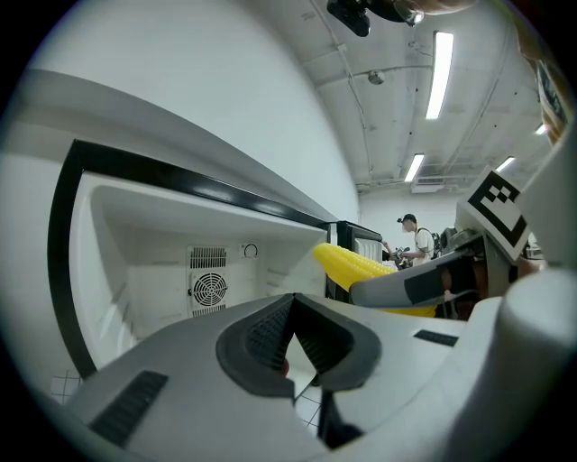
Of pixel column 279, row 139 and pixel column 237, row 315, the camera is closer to pixel column 237, row 315.
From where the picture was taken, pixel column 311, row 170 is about 0.878 meters away.
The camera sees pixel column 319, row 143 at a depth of 1.075 meters.
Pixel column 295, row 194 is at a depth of 0.790 meters.
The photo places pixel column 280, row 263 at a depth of 0.377 meters.
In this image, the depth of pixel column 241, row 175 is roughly 0.553 meters.
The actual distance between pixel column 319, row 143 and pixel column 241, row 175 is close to 0.887 meters.
